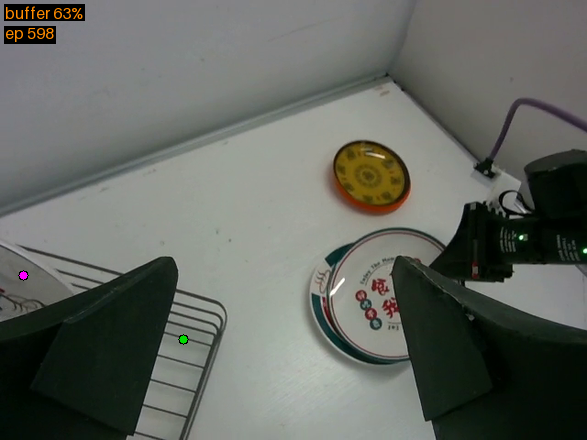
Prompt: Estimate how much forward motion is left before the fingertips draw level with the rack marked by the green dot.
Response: Counting only the direction the gripper points, the rack marked by the green dot is ahead of the jaw tips by 4.4 inches.

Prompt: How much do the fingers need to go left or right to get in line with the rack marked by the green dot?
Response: The sideways correction needed to align the end effector with the rack marked by the green dot is 6.0 inches left.

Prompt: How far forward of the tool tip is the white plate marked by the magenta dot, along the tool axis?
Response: The axial distance from the jaws to the white plate marked by the magenta dot is 4.2 inches.

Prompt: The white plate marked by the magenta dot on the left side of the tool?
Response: Yes.

